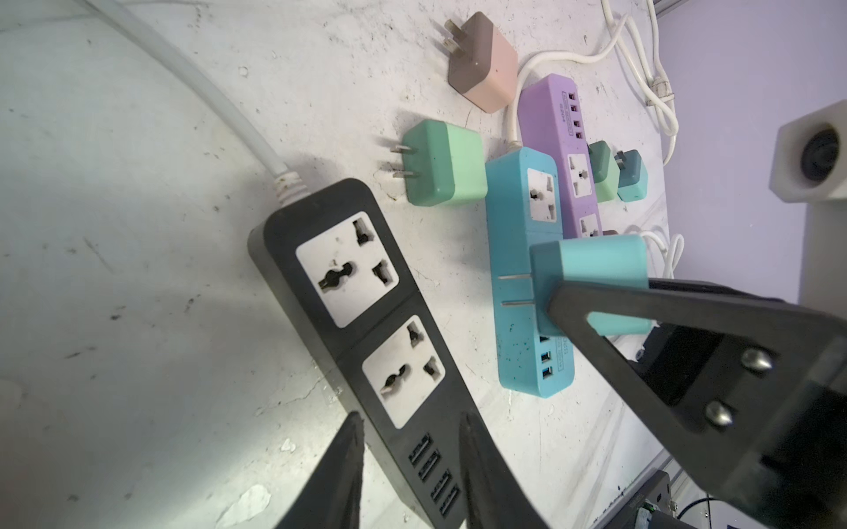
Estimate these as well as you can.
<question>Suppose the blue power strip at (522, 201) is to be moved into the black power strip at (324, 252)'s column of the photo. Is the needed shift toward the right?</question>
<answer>No</answer>
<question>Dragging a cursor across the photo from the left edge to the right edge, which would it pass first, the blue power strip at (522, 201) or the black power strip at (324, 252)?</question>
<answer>The black power strip</answer>
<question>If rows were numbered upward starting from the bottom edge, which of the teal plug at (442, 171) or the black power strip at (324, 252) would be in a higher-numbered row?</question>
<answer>The teal plug</answer>
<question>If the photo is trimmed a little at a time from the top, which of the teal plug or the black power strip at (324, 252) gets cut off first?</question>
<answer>The teal plug</answer>
